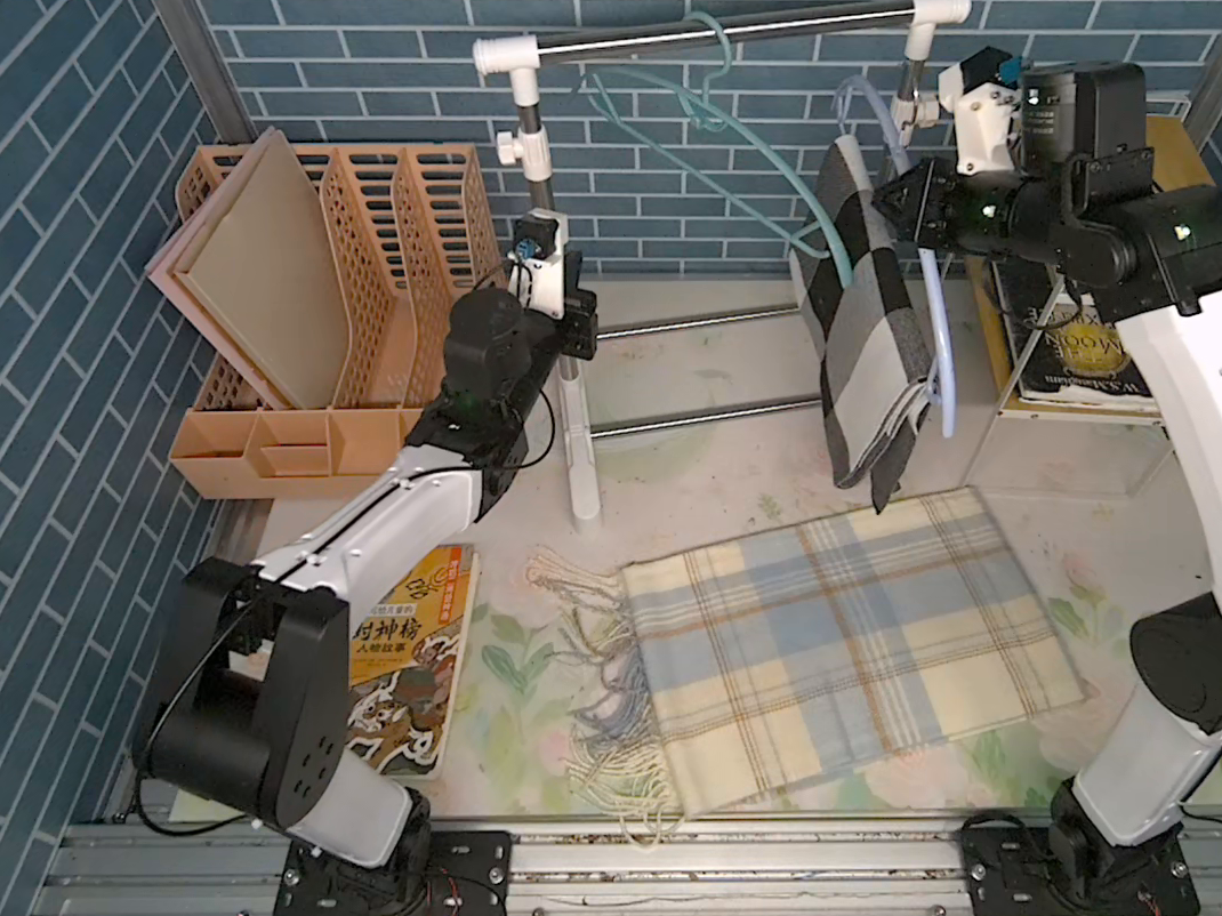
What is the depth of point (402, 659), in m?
0.87
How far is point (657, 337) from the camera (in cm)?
115.3
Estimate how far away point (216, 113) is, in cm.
101.9
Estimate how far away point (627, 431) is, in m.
1.04
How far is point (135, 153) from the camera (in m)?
0.89
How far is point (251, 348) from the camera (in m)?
0.90
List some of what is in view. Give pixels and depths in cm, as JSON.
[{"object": "yellow blue plaid scarf", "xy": [808, 650], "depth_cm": 87.9}, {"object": "beige flat board", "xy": [274, 286], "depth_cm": 96.9}, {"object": "orange plastic file organizer", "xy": [384, 264], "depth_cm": 113.0}]
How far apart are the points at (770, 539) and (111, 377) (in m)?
0.70
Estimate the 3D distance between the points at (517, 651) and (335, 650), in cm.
45.9
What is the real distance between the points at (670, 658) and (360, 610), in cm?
43.4
